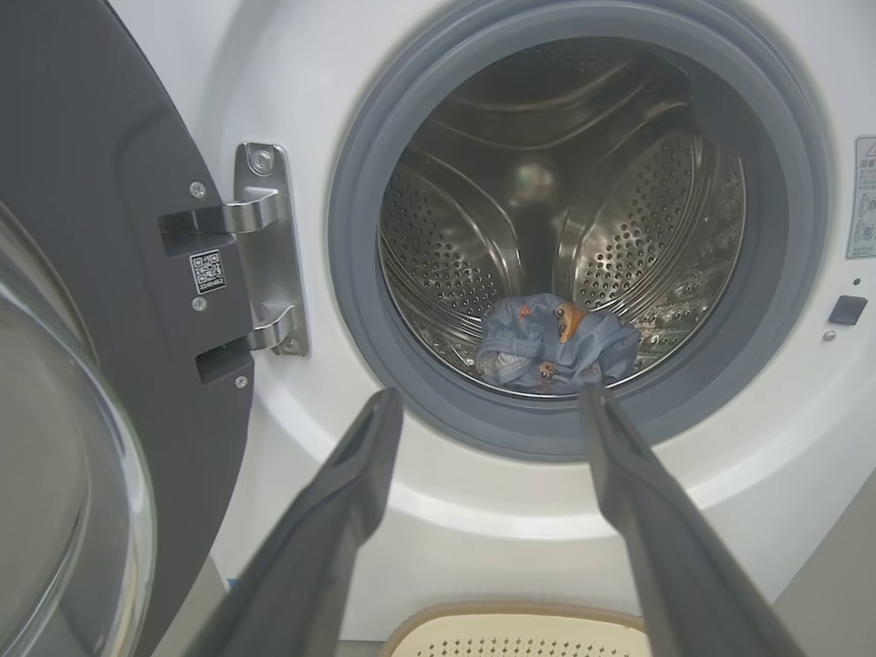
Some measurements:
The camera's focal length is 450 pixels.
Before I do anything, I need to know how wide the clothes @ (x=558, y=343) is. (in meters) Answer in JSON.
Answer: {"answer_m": 0.091}
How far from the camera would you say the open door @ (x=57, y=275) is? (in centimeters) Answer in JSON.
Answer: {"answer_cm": 15.6}
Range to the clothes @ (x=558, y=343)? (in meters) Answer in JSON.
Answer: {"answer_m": 0.425}
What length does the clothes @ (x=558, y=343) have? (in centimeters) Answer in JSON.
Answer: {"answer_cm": 15.5}
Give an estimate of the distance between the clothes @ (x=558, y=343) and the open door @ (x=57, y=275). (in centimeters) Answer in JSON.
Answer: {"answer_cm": 34.7}
